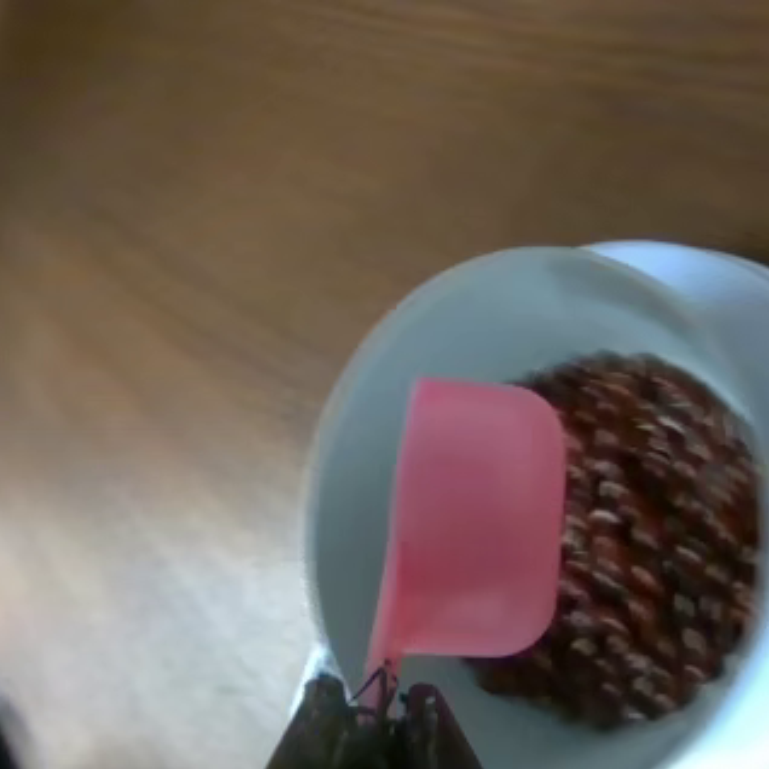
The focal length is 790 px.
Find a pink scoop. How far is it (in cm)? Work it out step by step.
Pixel: (470, 581)
Opposite edges: (457, 654), (498, 384)
Apparent span = sqrt((498 - 457)^2 + (654 - 384)^2) = 273 px
Real span ≈ 4.3 cm
Depth = focal length * real span / apparent span = 790 * 4.3 / 273 = 12.4 cm
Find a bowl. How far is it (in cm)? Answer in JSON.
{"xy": [533, 305], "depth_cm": 19.2}
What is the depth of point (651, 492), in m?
0.182
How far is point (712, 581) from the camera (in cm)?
17.3
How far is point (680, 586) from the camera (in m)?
0.176
